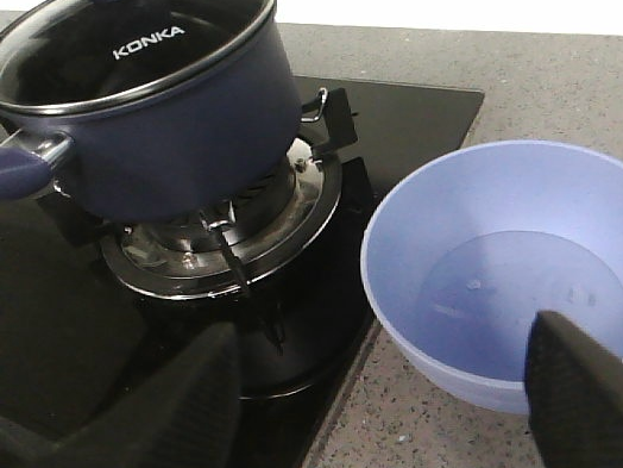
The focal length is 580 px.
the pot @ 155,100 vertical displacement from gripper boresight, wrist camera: 19 millimeters up
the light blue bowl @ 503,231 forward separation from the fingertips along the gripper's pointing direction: 219 millimeters
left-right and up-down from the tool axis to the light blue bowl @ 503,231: 73 millimeters right and 68 millimeters down
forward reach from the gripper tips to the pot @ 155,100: 175 millimeters
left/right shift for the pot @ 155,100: 106 millimeters left
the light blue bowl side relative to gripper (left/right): right
